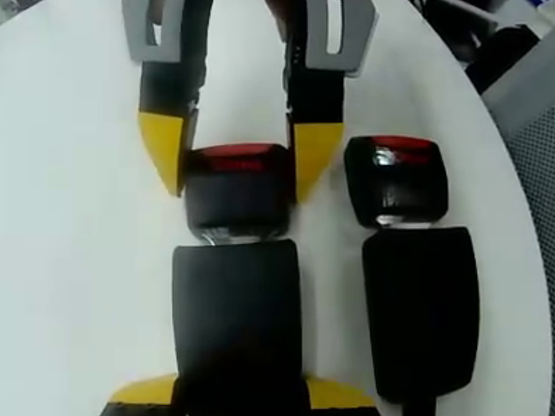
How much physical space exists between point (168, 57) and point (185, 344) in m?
0.117

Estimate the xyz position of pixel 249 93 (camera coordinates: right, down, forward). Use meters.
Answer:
(-0.018, -0.079, 0.197)

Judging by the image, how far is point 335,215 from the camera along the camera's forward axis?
15.7 centimetres

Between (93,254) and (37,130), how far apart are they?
0.472 feet

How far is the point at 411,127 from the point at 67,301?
24.1 cm

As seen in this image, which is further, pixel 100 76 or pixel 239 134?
pixel 100 76

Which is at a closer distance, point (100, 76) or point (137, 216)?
point (137, 216)

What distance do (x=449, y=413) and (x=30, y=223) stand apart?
0.911 ft

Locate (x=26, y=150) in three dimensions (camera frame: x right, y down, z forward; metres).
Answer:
(-0.201, -0.054, 0.179)

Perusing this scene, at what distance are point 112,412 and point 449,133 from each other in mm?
246

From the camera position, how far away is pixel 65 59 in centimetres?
23.6

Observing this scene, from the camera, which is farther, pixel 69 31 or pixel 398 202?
pixel 69 31

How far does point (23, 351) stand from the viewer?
0.113 m

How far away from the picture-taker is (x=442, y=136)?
18.9 cm

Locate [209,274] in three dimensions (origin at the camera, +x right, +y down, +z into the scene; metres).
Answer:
(-0.026, 0.025, 0.111)

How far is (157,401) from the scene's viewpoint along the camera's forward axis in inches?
2.99

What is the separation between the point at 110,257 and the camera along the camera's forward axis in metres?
0.143

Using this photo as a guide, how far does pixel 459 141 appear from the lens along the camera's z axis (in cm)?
18.8

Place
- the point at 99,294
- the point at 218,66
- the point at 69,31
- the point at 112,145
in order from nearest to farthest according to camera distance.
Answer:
the point at 99,294 < the point at 112,145 < the point at 218,66 < the point at 69,31

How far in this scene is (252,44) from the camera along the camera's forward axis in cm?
22.6

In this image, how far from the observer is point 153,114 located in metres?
0.121

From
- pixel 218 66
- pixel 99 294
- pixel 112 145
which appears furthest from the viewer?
pixel 218 66

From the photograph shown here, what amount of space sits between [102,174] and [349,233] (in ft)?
0.498
